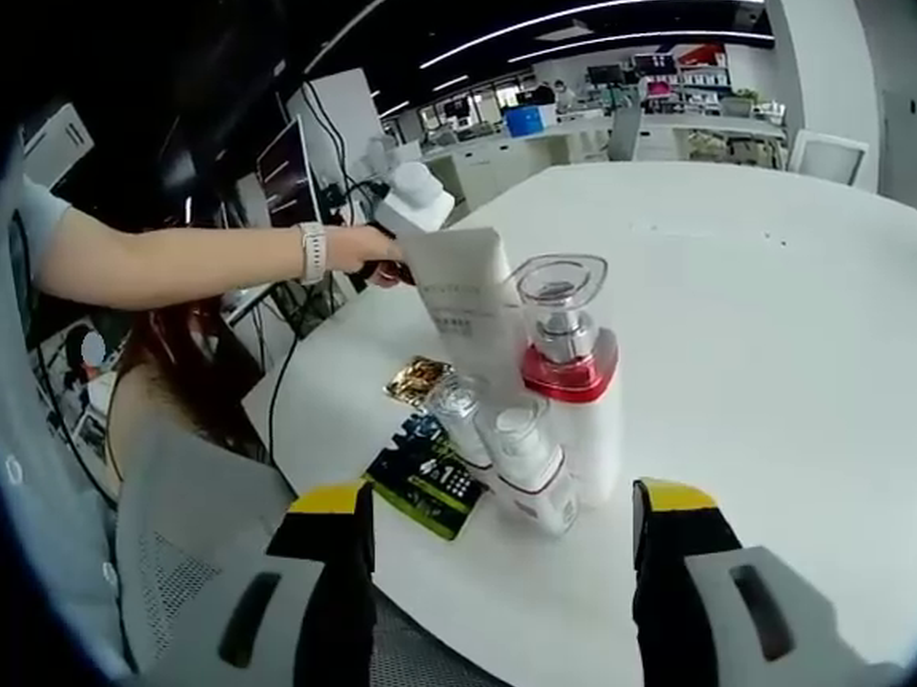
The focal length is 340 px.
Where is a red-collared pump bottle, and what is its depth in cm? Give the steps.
Location: (568, 364)
Edges: (524, 385), (618, 376)
Size in the image = sqrt((618 - 524)^2 + (385 - 376)^2) = 94 px
True size ≈ 4.0 cm
Distance = focal length * true size / size in the image = 340 * 4.0 / 94 = 14.5 cm
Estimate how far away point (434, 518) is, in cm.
21.9
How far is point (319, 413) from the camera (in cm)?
35.4
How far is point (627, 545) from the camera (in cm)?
16.9
